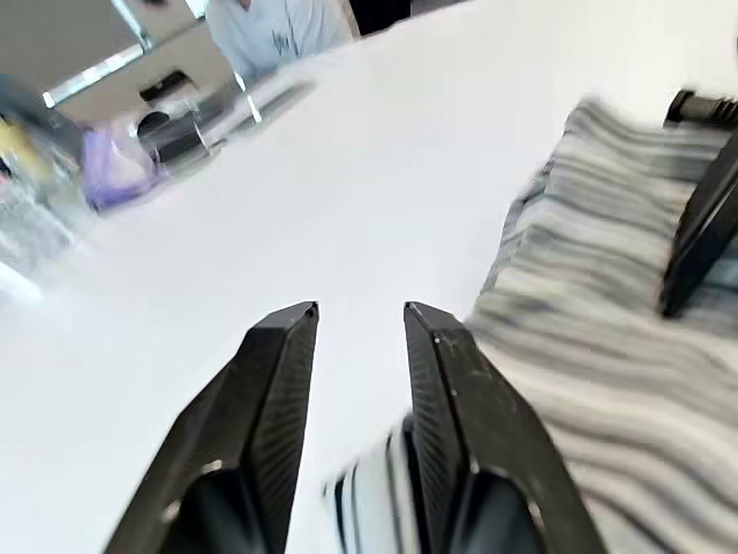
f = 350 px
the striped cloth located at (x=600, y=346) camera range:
12.1 centimeters
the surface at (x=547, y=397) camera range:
11.4 centimeters
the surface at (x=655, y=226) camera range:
14.7 centimeters
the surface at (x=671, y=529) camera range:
8.5 centimeters
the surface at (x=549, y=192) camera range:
17.4 centimeters
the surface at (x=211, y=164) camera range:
49.1 centimeters
